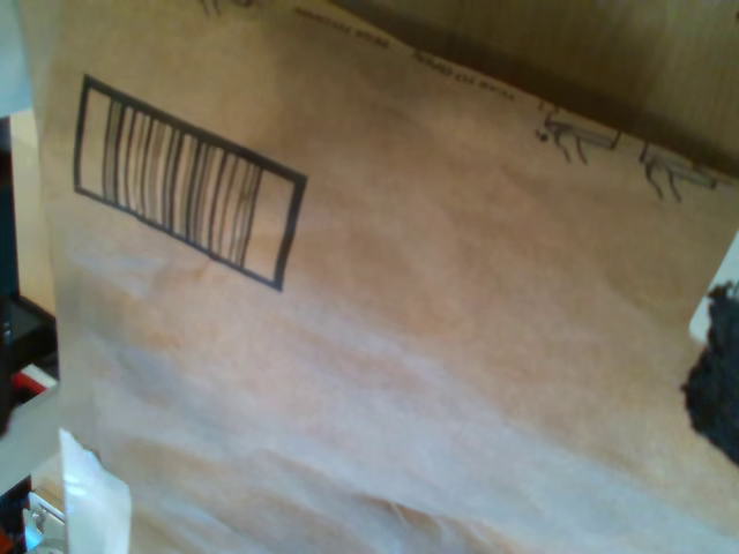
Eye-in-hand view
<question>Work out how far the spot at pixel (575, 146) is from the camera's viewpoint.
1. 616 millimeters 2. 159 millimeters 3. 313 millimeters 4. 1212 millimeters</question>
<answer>2</answer>
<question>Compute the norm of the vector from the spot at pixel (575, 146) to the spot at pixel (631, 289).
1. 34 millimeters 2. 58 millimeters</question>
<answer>1</answer>
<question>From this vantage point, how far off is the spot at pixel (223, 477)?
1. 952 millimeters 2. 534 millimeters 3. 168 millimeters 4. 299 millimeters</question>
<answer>4</answer>
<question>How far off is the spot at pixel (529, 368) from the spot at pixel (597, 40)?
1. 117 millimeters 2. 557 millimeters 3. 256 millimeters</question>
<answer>1</answer>
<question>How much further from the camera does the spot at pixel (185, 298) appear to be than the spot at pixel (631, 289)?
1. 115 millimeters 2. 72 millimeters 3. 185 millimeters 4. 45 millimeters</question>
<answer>2</answer>
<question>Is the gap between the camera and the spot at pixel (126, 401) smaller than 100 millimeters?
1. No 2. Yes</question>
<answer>1</answer>
